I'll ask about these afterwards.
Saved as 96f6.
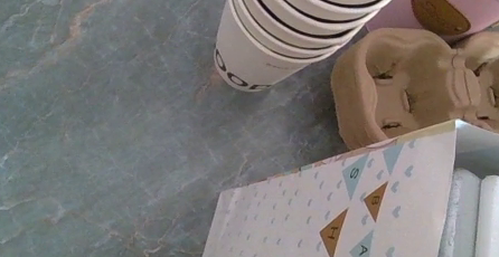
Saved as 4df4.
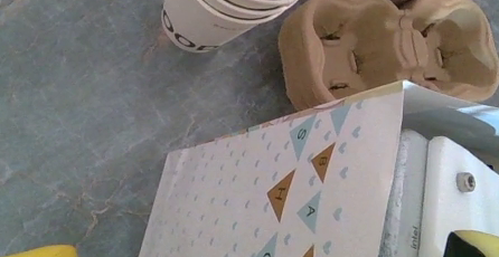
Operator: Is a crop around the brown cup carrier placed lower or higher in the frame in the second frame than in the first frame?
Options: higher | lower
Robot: higher
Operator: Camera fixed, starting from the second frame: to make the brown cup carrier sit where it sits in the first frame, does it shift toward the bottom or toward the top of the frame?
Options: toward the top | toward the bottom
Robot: toward the bottom
